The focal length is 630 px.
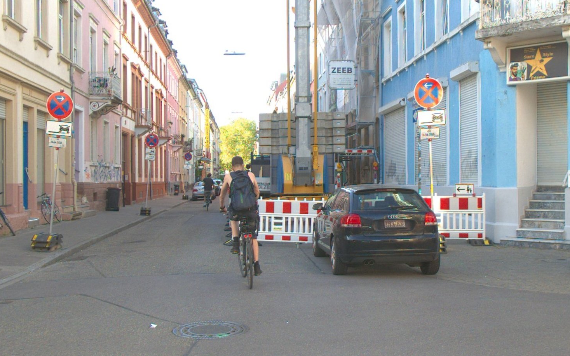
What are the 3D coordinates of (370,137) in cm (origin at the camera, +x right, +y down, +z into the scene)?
(378, -172, 2783)

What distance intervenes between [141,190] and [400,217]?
101 feet

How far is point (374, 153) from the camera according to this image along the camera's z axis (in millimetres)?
25383

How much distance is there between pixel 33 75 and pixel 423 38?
12217mm

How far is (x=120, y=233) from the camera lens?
768 inches

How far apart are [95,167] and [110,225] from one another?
6829 millimetres

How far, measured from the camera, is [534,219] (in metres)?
13.6

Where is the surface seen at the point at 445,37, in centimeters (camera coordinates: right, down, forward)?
(446, -374, 1743)

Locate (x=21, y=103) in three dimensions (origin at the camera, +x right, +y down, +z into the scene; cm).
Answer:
(-740, -201, 1763)

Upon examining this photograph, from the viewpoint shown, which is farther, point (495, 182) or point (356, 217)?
point (495, 182)

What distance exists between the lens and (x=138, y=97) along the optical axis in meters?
38.3

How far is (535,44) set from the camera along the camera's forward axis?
1332 centimetres

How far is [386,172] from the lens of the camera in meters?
25.0

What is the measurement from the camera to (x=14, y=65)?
17.1 metres

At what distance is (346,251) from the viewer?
387 inches

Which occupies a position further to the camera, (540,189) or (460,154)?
(460,154)

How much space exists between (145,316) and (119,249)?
26.2 ft

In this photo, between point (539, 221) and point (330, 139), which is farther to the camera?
point (330, 139)

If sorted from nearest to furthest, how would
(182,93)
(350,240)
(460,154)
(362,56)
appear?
1. (350,240)
2. (460,154)
3. (362,56)
4. (182,93)

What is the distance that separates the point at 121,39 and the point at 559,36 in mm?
24375

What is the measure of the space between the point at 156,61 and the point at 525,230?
37975mm

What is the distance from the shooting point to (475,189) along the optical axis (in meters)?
15.3

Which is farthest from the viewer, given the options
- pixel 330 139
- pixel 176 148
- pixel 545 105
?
pixel 176 148
